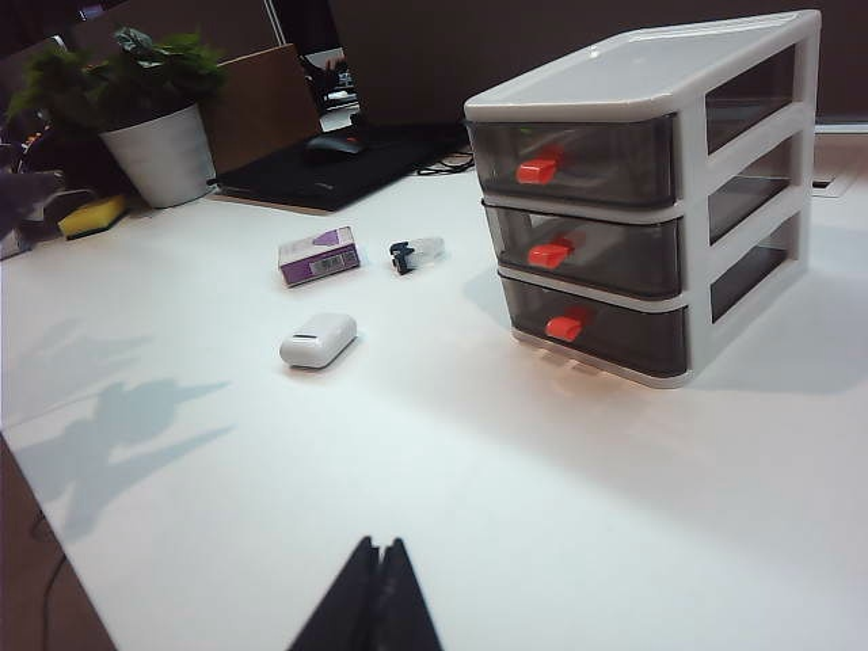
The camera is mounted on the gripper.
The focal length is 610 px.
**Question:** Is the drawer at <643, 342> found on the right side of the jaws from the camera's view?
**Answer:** Yes.

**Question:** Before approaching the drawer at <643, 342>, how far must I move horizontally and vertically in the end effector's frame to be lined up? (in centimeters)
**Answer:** right: 11.4, down: 10.2

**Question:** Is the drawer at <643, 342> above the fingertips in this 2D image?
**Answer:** Yes.

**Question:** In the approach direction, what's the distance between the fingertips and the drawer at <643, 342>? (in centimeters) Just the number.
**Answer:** 22.0

